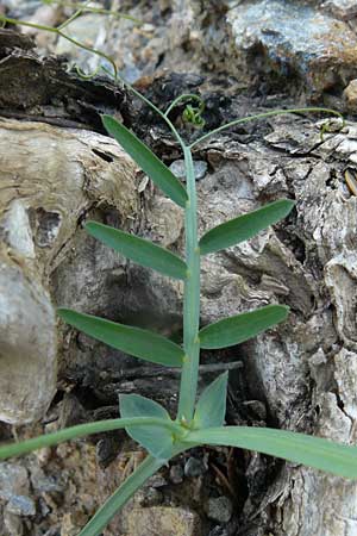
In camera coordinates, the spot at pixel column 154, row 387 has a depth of 0.360m.
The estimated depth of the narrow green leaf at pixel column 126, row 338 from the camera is 0.308m.
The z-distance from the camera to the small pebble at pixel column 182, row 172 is 0.373m.
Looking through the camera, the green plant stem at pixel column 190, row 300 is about 0.315m away.
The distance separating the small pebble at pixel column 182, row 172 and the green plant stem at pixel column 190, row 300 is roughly 0.071m.
